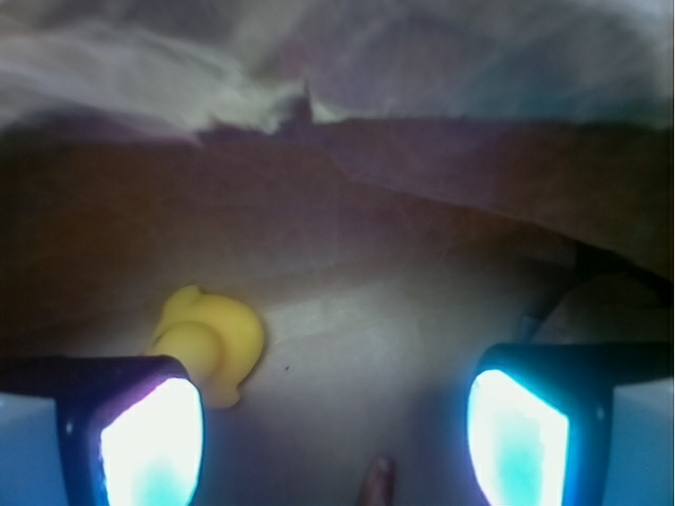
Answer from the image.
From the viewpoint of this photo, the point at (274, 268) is 0.121 metres away.
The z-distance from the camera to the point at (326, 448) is 0.104 metres.
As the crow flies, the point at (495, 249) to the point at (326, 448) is 0.089 metres.
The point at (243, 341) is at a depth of 0.105 metres.
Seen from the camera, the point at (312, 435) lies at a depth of 0.105 metres.
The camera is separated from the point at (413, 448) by 0.104 metres.
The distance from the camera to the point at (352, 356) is 0.112 metres.
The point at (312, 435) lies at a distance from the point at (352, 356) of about 0.027 metres.
